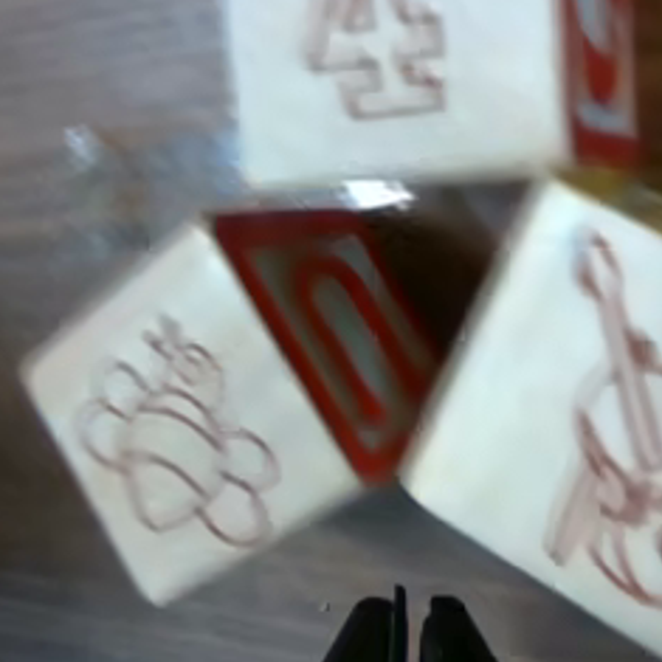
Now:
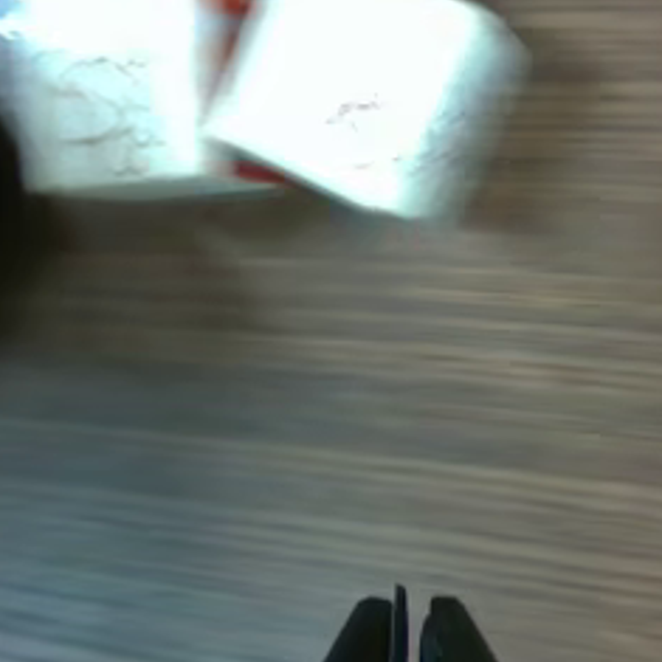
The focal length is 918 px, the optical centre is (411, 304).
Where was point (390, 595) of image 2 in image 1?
on the gripper
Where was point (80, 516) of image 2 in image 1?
out of view
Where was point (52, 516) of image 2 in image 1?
out of view
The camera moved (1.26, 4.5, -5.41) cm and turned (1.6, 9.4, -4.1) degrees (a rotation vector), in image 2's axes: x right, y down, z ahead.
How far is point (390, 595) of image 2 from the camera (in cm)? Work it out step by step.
In image 1: it moves with the camera, so can't triangulate
Depth: about 16.4 cm
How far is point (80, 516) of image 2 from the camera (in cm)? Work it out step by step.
In image 1: out of view, so can't triangulate
Depth: about 18.1 cm
